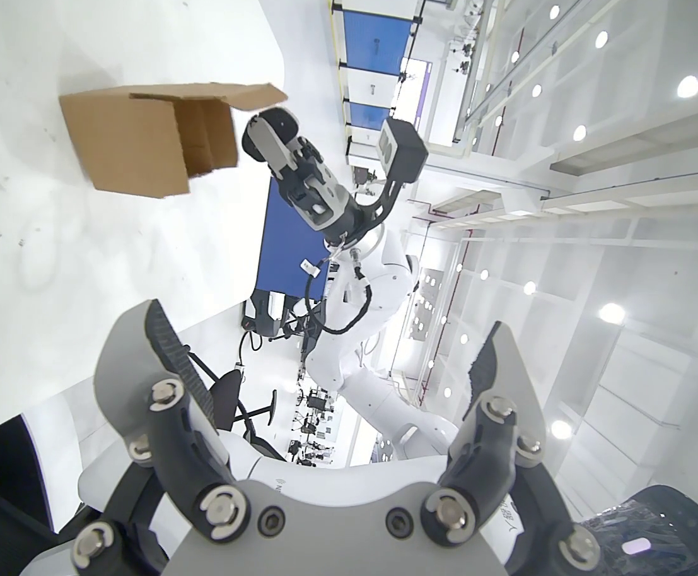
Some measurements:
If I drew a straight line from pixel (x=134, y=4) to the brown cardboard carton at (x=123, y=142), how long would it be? Going straight from pixel (x=134, y=4) to the brown cardboard carton at (x=123, y=142) covers 16.8 cm.
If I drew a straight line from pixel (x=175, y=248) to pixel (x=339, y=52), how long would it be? Going straight from pixel (x=175, y=248) to pixel (x=339, y=52) covers 504.2 cm.
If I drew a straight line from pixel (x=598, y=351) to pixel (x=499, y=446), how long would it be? Going straight from pixel (x=598, y=351) to pixel (x=499, y=446) covers 554.6 cm.
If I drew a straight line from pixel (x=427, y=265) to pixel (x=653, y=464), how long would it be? Going straight from pixel (x=427, y=265) to pixel (x=653, y=464) covers 502.8 cm.
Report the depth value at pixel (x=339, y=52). Along the camera's viewing axis, pixel (x=339, y=52) is 432.2 cm out.
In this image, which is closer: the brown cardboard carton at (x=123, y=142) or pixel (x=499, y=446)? Measured from the camera, the closer of the brown cardboard carton at (x=123, y=142) and pixel (x=499, y=446) is pixel (x=499, y=446).
